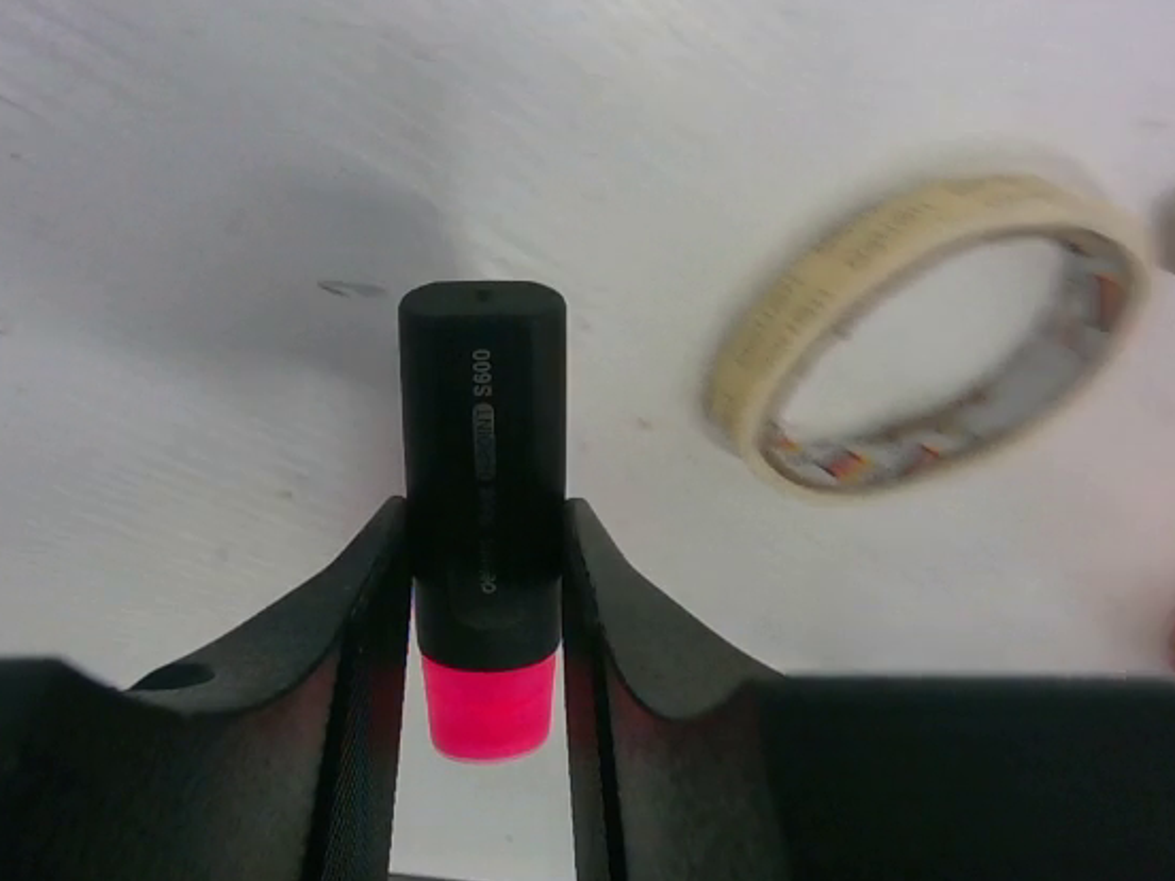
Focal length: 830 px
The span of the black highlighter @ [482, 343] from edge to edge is 0.024 meters.
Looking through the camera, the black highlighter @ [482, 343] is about 0.115 meters away.
